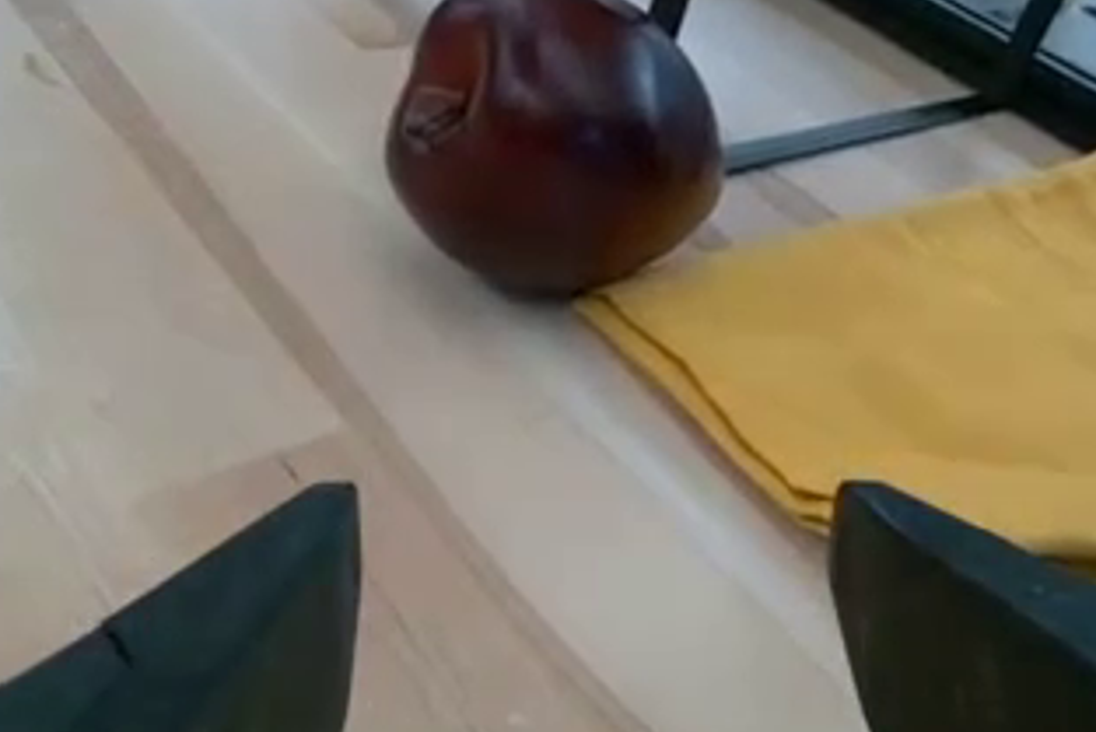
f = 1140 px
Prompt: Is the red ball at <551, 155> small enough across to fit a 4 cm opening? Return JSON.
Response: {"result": false}

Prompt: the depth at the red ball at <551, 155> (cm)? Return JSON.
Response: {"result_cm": 23.3}

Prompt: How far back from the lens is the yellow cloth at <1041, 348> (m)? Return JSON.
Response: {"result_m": 0.283}

